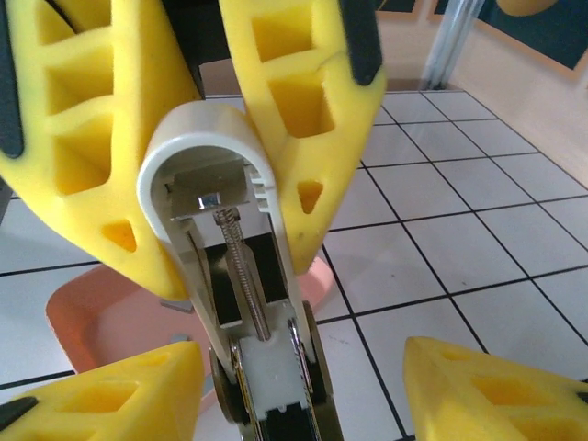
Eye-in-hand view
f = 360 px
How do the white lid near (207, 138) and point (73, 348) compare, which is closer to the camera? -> It's the white lid near (207, 138).
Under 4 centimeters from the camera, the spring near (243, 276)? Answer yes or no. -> no
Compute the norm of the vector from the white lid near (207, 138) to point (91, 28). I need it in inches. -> 1.3 inches
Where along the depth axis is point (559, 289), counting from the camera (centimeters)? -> Close to 36.3 centimeters.
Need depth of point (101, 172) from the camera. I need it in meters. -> 0.067 meters or so.
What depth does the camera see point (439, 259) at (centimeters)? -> That's 37.4 centimeters.
